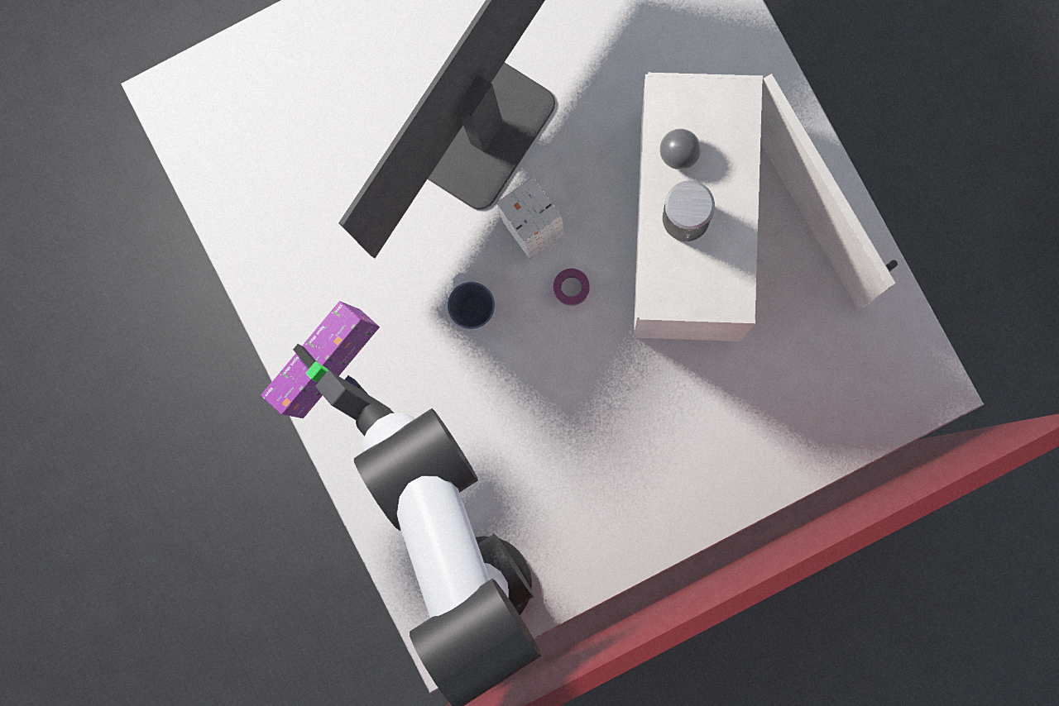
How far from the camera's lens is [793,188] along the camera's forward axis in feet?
9.12

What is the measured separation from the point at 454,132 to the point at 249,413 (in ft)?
3.98

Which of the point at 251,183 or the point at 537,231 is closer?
the point at 537,231

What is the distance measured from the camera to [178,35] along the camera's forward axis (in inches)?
148.76

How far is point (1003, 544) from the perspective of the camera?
362.6cm

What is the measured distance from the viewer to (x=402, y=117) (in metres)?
2.86

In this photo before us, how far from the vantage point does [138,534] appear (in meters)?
3.70

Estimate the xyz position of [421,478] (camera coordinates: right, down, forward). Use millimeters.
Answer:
(-134, 156, 2267)

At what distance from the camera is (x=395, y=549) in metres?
2.81

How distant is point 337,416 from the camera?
9.277 feet

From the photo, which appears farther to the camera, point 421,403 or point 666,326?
point 421,403

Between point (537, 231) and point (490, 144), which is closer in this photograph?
point (537, 231)

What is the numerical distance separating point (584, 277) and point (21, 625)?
1575 mm

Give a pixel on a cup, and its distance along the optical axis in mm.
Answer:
(471, 305), 2828 mm

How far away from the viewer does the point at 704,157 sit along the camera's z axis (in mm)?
2539

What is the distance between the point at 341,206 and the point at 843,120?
128.8 centimetres

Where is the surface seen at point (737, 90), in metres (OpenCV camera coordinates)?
(0.291, -0.367, 2.545)

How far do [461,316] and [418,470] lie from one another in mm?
591

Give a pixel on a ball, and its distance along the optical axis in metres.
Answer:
(680, 149), 2.485 metres
